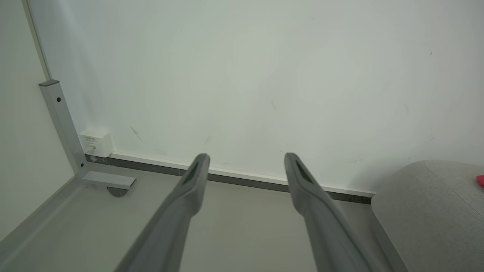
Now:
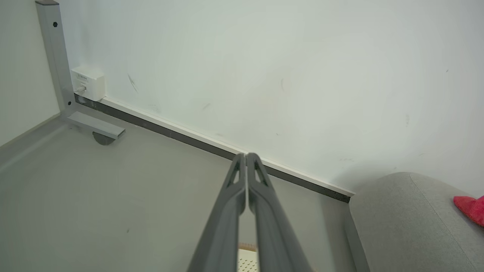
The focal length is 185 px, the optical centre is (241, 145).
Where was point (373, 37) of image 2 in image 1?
[348, 42]
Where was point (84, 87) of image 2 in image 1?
[93, 147]
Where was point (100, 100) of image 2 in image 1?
[109, 155]
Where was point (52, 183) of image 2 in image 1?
[76, 244]
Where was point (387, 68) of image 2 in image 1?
[370, 66]
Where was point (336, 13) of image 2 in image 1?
[307, 30]
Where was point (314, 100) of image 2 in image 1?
[308, 111]
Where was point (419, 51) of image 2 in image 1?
[396, 42]
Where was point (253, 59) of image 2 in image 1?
[241, 88]
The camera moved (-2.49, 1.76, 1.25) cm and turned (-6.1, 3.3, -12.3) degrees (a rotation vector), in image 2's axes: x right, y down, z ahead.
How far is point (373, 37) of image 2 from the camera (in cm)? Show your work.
Match in image 1: (348, 42)
Lens distortion: too large to triangulate
Estimated depth ≈ 46.5 cm
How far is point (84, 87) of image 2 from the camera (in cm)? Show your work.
Match in image 1: (93, 147)
Lens distortion: too large to triangulate
Estimated depth ≈ 61.0 cm
